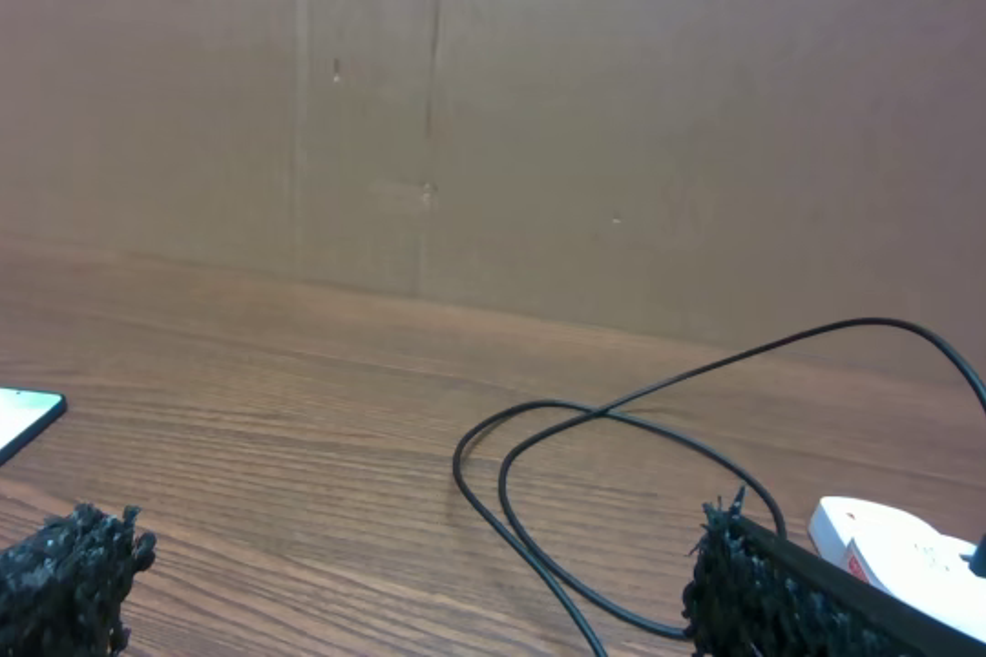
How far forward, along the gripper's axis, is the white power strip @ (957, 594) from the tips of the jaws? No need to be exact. 11 centimetres
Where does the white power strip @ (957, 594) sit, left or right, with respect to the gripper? Right
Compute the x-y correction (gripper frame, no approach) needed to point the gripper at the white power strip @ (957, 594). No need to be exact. 23 centimetres right, then 14 centimetres down
